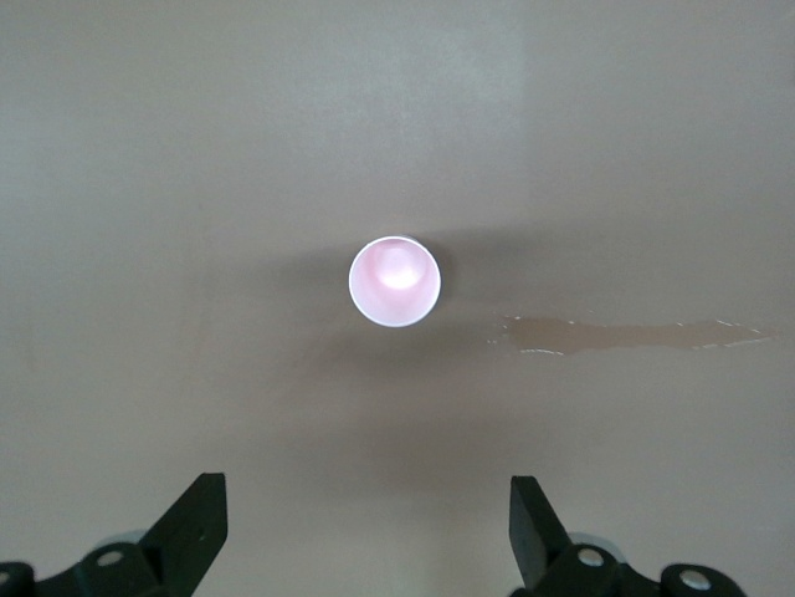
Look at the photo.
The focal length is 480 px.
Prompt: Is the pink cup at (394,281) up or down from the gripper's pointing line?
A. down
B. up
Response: B

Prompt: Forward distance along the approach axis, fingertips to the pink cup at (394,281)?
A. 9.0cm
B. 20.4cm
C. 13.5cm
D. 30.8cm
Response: D

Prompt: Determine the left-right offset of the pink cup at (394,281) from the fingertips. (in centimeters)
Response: right: 0.3cm

